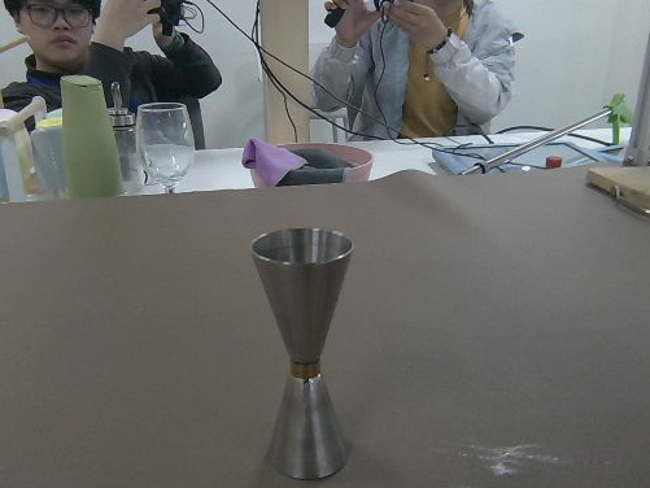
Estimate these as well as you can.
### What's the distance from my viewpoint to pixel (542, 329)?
434 millimeters

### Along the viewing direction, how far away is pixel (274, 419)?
339 millimeters

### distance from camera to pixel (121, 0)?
1231 millimeters

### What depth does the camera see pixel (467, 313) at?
456 millimeters

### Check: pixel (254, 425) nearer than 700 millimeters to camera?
Yes

